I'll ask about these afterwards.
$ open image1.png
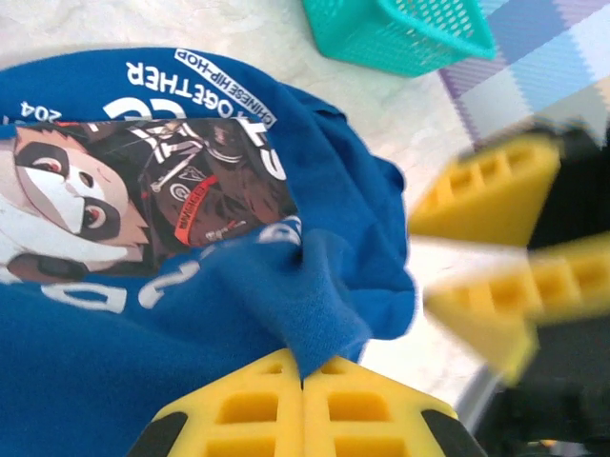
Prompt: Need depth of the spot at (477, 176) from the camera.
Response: Somewhere near 159 mm.

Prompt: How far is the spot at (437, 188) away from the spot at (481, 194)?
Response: ~20 mm

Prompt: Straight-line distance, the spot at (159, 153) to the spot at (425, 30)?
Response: I get 297 mm.

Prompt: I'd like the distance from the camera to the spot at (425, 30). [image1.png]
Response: The camera is 365 mm from the spot at (425, 30).

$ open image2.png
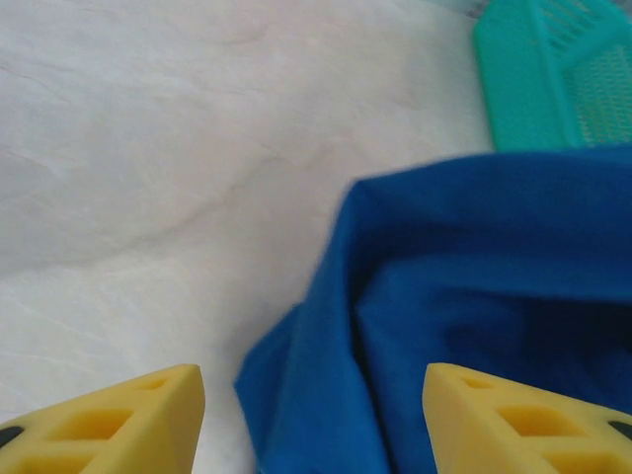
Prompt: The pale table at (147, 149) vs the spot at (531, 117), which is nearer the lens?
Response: The pale table at (147, 149) is closest.

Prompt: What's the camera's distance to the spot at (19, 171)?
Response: Close to 244 mm.

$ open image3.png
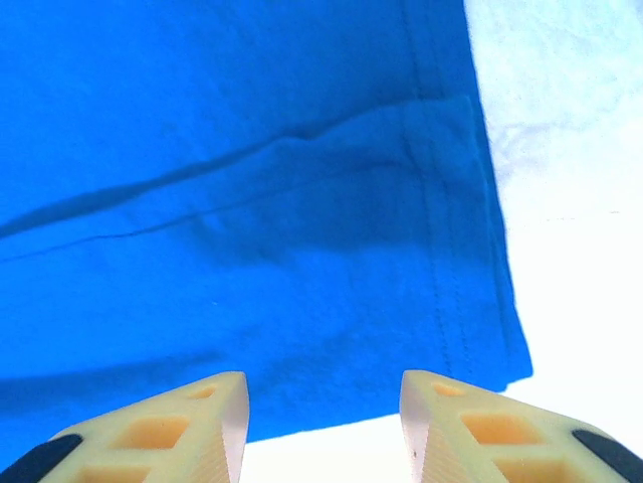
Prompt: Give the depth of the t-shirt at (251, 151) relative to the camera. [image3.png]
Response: It's 127 mm away.

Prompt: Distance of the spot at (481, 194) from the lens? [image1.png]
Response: Approximately 155 mm.

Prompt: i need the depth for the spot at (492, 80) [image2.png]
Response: Depth: 504 mm.

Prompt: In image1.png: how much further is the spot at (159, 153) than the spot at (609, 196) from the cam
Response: Approximately 62 mm.

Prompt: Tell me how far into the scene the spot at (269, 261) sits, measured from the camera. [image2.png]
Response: The camera is 303 mm from the spot at (269, 261).

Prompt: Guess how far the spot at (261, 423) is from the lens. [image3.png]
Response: That's 146 mm.

